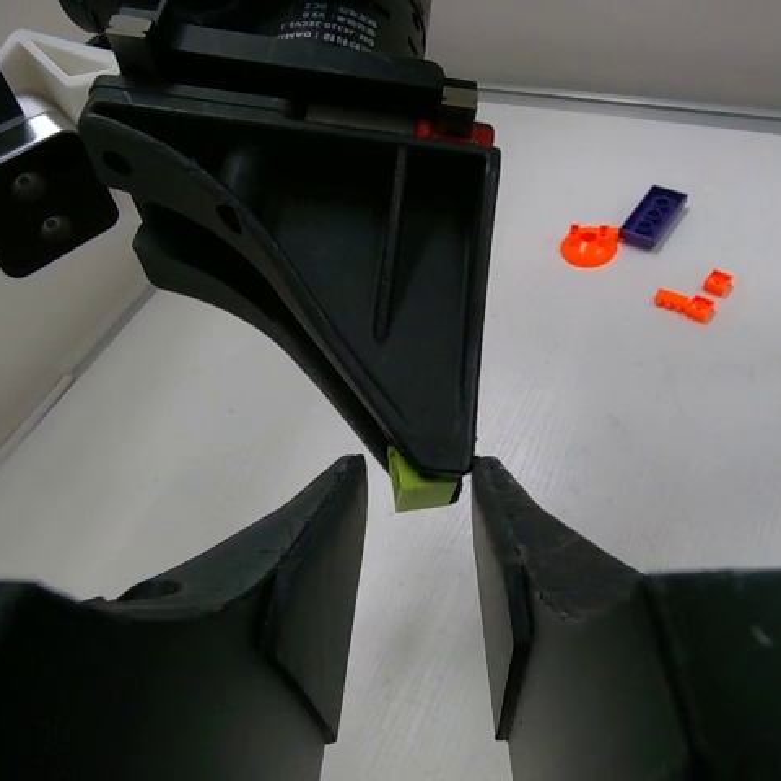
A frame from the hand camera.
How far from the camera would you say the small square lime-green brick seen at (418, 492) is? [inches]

Estimated at 5.7 inches.

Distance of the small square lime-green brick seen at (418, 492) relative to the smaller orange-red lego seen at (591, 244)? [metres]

0.430 metres or so.

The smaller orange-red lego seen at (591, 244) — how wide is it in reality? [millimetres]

Looks like 45 millimetres.

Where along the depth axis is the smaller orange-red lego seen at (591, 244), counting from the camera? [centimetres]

Estimated at 52.6 centimetres.

